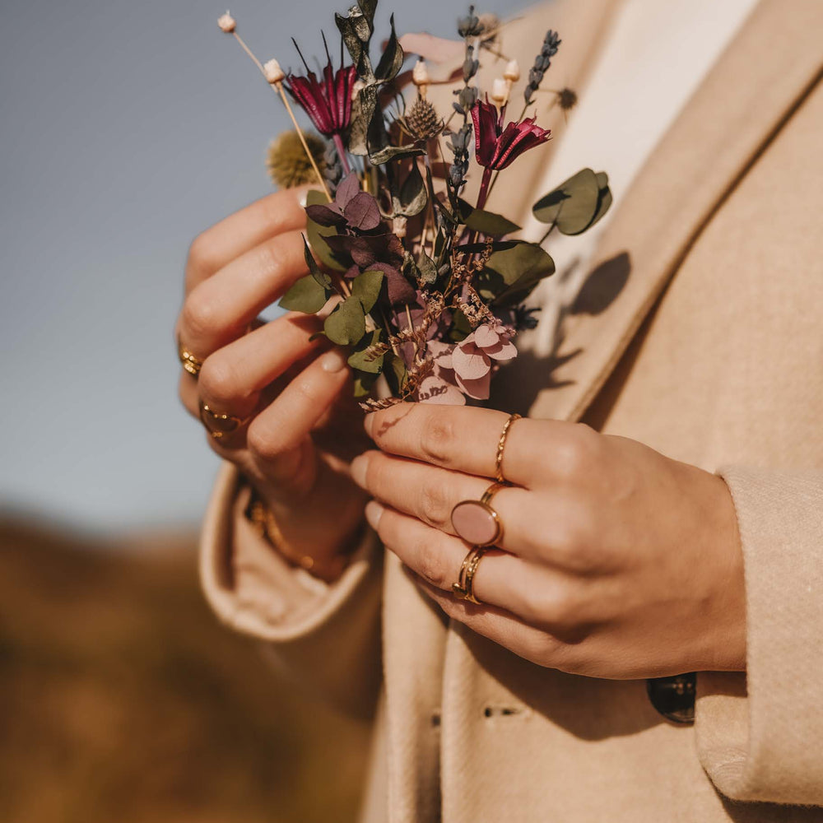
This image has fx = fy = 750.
Q: From where this photo was taken, how far away is the bracelet?
A: 15.8 inches
Q: Is the round yellow seed pod's width bigger than 0.39 inches? Return a boolean.
A: True
Q: Along its longest axis, how long is the gold ring located at column 502, row 447?
A: 0.8 inches
Q: What's the distance from my viewpoint to the gold ring located at column 502, row 447?
A: 8.8 inches
